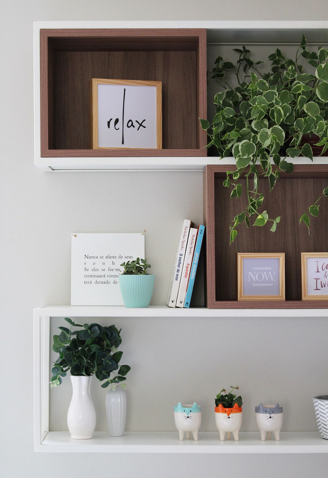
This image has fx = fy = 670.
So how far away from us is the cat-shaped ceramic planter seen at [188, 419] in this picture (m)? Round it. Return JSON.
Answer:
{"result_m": 1.8}
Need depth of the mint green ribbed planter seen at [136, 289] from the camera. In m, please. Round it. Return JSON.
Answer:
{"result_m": 1.8}
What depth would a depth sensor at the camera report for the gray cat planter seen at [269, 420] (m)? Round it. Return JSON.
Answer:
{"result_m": 1.8}
